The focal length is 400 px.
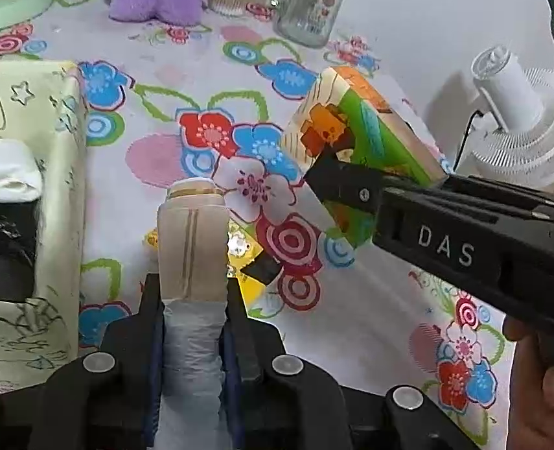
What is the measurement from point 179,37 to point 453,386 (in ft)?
1.480

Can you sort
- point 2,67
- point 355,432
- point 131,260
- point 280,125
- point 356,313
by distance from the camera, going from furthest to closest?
point 280,125 > point 356,313 > point 131,260 > point 2,67 > point 355,432

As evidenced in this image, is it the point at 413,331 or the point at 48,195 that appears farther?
the point at 413,331

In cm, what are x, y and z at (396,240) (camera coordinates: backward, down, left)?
(-12.5, 0.5, -3.9)

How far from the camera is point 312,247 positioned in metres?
0.290

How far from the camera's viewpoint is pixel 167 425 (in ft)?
0.307

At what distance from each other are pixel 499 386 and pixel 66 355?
305 mm

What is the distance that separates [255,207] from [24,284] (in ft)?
0.576

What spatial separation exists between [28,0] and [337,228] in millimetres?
452

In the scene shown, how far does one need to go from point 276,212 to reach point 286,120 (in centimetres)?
12.0

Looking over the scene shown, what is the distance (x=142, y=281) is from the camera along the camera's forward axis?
0.228 m

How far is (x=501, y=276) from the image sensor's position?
0.295ft

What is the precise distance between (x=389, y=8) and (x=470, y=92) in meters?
0.328

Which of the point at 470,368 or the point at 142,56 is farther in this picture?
the point at 142,56

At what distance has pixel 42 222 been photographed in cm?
12.5

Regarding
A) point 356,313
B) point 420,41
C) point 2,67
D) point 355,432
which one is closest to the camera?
point 355,432

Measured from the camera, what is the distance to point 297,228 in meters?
0.296

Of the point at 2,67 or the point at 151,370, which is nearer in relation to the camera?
the point at 151,370

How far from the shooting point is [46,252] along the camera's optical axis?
0.118 meters

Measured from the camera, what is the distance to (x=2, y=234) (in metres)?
0.169

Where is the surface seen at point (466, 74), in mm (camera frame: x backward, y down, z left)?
(-787, -316, -445)

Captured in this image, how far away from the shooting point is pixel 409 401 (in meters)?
0.073

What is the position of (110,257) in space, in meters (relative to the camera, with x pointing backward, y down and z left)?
(-0.230, 0.021, 0.101)
